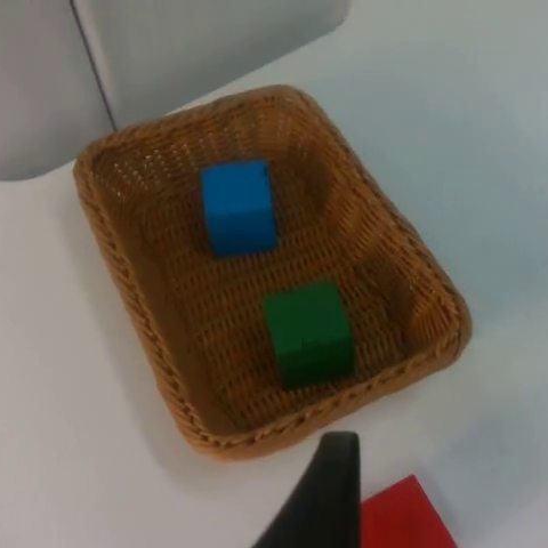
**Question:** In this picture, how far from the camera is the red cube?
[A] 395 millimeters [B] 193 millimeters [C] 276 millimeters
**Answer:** [A] 395 millimeters

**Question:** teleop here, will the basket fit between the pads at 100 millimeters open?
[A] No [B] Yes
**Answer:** [A] No

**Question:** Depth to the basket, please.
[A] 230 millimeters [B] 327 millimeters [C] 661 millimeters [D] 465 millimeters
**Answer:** [D] 465 millimeters

